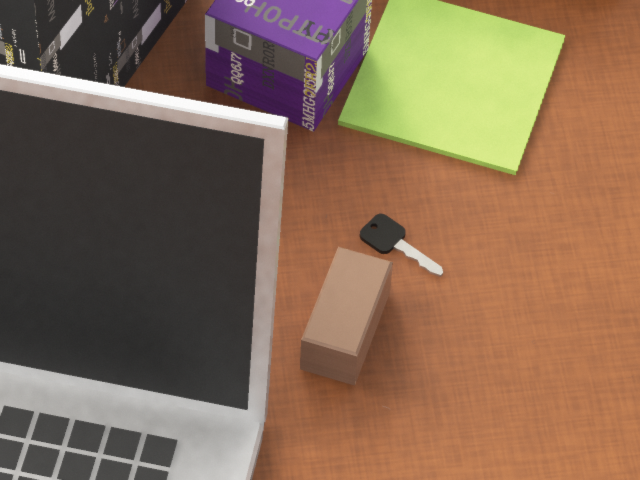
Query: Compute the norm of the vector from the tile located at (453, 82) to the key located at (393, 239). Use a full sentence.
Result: The distance of the tile located at (453, 82) from the key located at (393, 239) is about 0.12 m.
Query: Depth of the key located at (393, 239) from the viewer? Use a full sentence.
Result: Looking through the camera, the key located at (393, 239) is about 1.28 m away.
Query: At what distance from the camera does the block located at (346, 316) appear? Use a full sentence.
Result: The camera's distance to the block located at (346, 316) comes out to 1.21 m.
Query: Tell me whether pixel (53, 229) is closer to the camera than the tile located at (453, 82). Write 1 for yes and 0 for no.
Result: 1
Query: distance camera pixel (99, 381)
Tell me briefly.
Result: Pixel (99, 381) appears at a camera distance of 1.20 m.
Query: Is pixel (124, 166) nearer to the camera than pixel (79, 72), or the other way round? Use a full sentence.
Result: In the comparison between pixel (79, 72) and pixel (124, 166), the closer to the camera is pixel (124, 166).
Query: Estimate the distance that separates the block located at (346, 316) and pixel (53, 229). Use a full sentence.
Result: The estimated distance from pixel (53, 229) to the block located at (346, 316) is 0.17 m.
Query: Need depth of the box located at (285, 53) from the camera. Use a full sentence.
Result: The distance between the lens and the box located at (285, 53) is 1.28 m.
